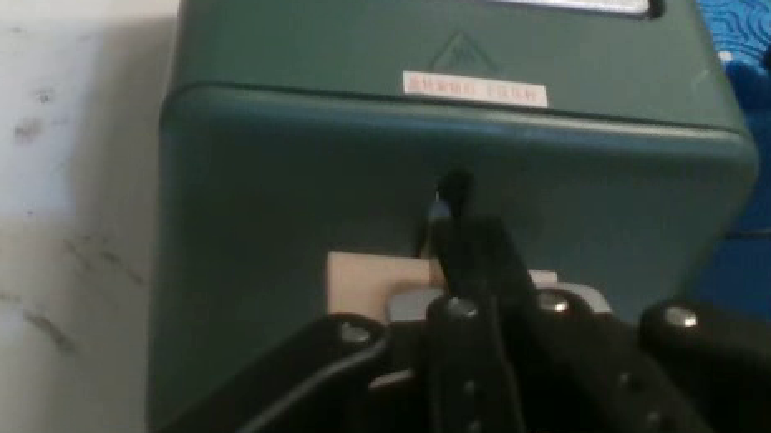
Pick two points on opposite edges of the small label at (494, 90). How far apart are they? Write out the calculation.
Actual span ≈ 2.9 cm
Opposite edges: (404, 82), (546, 96)
Span in the image = √((546 - 404)² + (96 - 82)²) = 143 px
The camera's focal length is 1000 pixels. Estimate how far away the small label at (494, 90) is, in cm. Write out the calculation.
Depth = focal length × actual span / span in the image = 1000 × 2.9 / 143 = 20.3 cm
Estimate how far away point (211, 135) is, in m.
0.199
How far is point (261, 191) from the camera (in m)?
0.209
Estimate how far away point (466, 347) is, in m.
0.123
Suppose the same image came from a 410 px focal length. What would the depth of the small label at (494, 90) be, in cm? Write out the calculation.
Depth = focal length × actual span / span in the image = 410 × 2.9 / 143 = 8.3 cm
